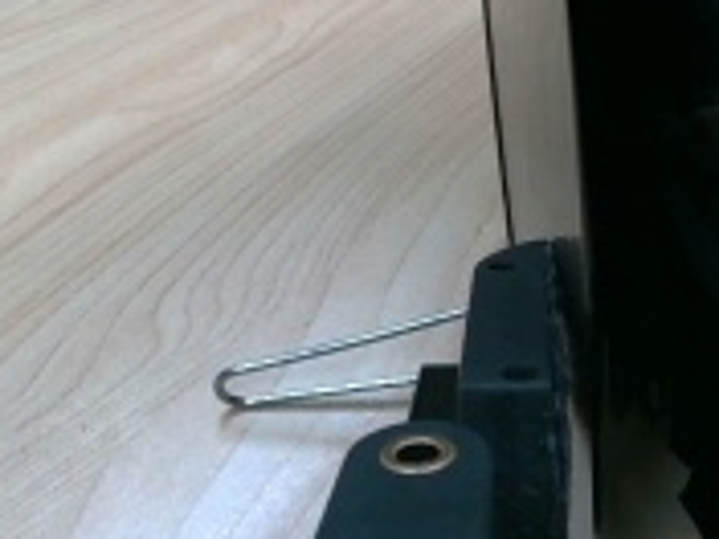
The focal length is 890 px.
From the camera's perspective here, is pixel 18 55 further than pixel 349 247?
Yes

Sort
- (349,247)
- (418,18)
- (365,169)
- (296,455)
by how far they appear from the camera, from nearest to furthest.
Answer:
(296,455)
(349,247)
(365,169)
(418,18)

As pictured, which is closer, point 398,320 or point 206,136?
point 398,320

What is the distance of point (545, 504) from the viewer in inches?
3.15

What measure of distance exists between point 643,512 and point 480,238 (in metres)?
0.185

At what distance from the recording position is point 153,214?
0.271 meters

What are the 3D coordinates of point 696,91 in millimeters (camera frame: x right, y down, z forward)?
(26, -14, 68)

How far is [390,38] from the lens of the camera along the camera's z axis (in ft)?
1.131

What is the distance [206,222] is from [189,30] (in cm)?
10.5

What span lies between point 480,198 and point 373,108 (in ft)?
0.185

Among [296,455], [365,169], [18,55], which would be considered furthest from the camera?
[18,55]

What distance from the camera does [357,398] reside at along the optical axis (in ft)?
0.723

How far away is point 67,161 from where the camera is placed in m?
0.288

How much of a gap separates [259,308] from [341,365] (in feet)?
0.095

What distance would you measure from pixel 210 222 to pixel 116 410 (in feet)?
0.224

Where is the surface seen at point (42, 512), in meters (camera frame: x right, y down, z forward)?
(-0.065, 0.051, 0.200)

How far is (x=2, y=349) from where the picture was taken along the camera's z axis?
9.20 inches

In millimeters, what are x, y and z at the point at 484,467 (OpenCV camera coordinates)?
(10, 17, 73)

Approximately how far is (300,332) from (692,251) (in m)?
0.171

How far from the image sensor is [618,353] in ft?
0.249

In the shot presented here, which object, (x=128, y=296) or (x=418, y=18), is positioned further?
(x=418, y=18)

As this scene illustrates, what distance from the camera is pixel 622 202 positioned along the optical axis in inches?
2.81

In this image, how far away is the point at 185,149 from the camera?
0.293 meters
